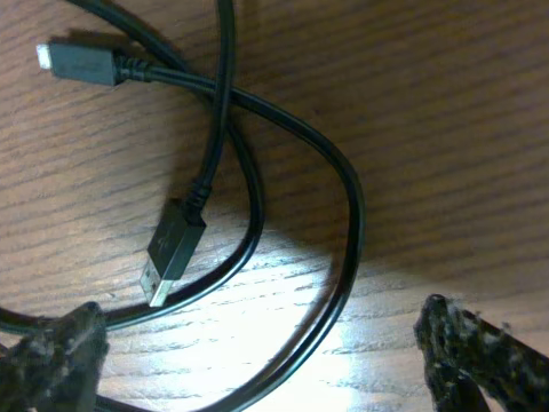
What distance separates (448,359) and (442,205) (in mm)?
46

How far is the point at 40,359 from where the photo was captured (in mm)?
68

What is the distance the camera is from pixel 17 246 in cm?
12.6

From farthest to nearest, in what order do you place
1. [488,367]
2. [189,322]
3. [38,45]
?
[189,322]
[38,45]
[488,367]

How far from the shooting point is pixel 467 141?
11.0 cm

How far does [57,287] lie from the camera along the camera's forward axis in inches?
5.04

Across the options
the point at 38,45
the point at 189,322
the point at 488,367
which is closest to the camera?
the point at 488,367

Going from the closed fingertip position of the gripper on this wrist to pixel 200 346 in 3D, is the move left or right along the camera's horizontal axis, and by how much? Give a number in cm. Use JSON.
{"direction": "left", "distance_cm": 2.0}

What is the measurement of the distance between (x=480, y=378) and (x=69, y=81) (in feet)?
0.440

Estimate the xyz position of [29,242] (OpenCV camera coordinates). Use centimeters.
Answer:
(-8.6, 1.3, 12.5)

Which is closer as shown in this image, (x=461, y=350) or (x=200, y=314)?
(x=461, y=350)

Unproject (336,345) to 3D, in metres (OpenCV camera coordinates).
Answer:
(0.021, 0.046, 0.125)

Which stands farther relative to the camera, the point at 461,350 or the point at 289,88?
the point at 289,88

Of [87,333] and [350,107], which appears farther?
[350,107]

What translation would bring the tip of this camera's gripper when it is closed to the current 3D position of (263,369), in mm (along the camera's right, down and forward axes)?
(2, 22, 34)

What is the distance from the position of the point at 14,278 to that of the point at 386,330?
0.431ft

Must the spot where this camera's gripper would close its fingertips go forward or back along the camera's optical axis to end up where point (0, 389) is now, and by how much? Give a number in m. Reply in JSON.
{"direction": "back", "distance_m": 0.037}

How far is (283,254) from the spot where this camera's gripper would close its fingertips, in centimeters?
3.2

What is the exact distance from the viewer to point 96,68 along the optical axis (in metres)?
0.105

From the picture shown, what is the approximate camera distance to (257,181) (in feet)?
0.375

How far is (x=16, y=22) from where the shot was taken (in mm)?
111

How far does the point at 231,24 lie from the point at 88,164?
0.063m

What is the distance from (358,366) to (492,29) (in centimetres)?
10.9

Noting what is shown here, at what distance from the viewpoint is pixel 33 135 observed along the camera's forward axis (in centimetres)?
11.7

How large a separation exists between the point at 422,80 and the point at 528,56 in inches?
1.10

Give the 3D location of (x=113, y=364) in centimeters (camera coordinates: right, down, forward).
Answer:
(-5.9, 5.8, 13.3)

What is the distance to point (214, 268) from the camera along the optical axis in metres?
0.122
